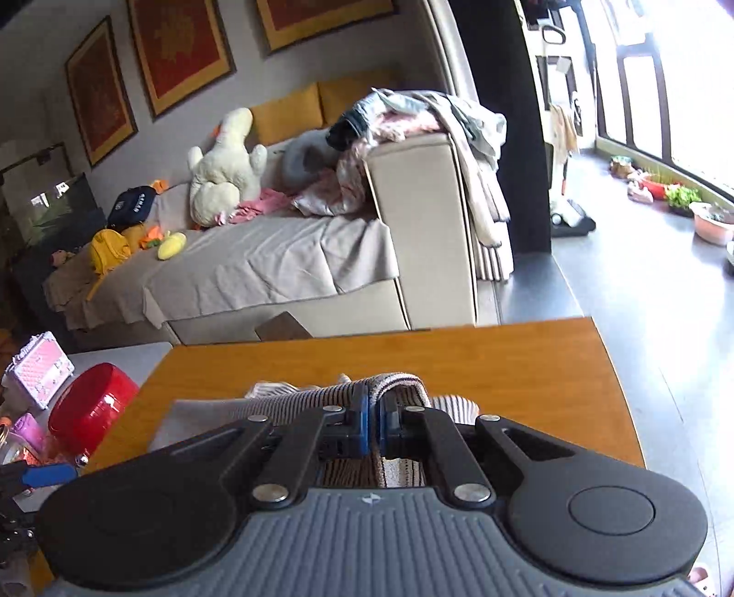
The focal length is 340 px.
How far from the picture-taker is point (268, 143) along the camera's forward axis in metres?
1.516

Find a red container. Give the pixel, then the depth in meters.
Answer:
[92,404], 0.476 meters

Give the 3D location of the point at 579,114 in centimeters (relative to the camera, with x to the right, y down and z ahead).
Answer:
(230.3, -219.1, 279.1)

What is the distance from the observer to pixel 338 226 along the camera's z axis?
39.18 inches

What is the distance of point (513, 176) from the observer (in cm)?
122.4

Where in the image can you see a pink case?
(39, 372)

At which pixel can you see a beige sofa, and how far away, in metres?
(427,230), 0.910 metres

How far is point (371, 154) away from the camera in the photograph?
83.6 centimetres

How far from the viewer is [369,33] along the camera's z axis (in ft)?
4.058

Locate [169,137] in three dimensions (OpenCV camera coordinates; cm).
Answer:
(-127.5, -110.9, 168.8)

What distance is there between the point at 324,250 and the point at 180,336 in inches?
34.32

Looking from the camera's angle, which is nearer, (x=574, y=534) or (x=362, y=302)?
(x=574, y=534)

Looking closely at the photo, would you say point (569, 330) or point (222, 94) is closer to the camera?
point (569, 330)

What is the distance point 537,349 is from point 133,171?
2.642m

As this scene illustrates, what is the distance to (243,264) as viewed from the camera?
108.7 cm

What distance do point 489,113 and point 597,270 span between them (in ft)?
2.652

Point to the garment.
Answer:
[395,386]

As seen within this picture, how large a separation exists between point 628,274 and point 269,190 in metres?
1.638

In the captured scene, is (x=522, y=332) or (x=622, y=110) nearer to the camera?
(x=522, y=332)

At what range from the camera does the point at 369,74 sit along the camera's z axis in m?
1.326

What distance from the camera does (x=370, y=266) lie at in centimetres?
97.7
